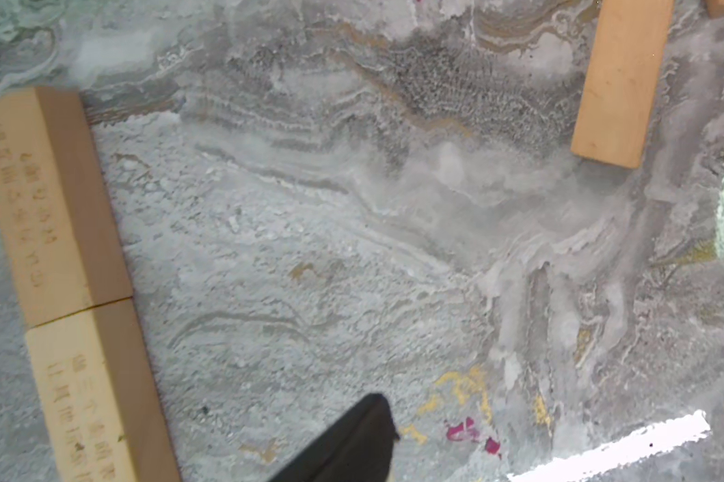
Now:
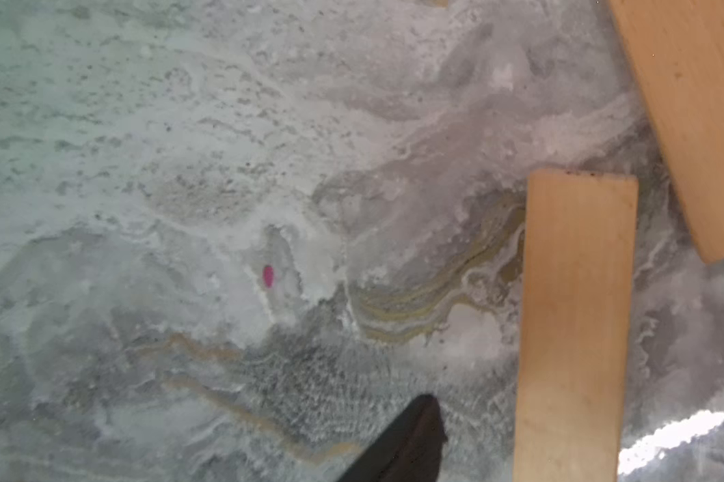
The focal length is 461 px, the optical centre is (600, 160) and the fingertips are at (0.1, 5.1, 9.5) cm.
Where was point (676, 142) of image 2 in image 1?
out of view
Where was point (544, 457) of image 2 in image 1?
[598, 116]
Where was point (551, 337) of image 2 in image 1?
[616, 36]
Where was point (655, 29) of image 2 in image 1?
out of view
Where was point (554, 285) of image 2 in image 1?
[623, 3]
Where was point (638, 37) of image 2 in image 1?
out of view
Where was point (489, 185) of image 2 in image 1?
out of view
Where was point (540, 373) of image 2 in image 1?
[605, 59]
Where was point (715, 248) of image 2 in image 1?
out of view
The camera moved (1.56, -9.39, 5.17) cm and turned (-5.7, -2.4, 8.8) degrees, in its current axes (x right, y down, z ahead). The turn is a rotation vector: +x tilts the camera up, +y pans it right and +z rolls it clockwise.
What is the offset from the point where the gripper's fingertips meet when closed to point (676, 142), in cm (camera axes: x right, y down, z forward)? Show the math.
Same point in image 1: out of view, so can't triangulate
Depth: about 10.0 cm
Right of the camera = (x - centre x) * depth / focal length = (676 - 600) * 10.0 / 461 = 1.6 cm
Down from the camera = (y - centre y) * depth / focal length = (142 - 160) * 10.0 / 461 = -0.4 cm
From the fingertips = (right, down, depth) - fingertips = (1.6, -0.4, 10.0) - (0.1, 5.1, 9.5) = (1.5, -5.5, 0.5) cm
Between the fingers? no
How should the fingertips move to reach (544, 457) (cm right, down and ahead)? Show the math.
Same point in image 1: (598, 116)
Lens distortion: small
Without the rotation = (598, 116) rotated by (5.7, 2.4, -8.8) degrees = (607, 69)
Shift in y = 69 - 457 = -388 px
Pixels from centre = 69 - 160 = -91 px
Depth = (focal length * move down - pixels from centre * move ahead) / shift = (461 * (-9.39) - (-91) * 5.17) / (-388) = (-4328.79 - (-470.47)) / (-388) = -3858.32 / (-388) = 9.9 cm
Right of the camera: about -1.2 cm
Down from the camera: about 6.0 cm
From the fingertips = (right, down, depth) - fingertips = (-1.2, 6.0, 9.9) - (0.1, 5.1, 9.5) = (-1.3, 0.9, 0.4) cm
Between the fingers? maybe
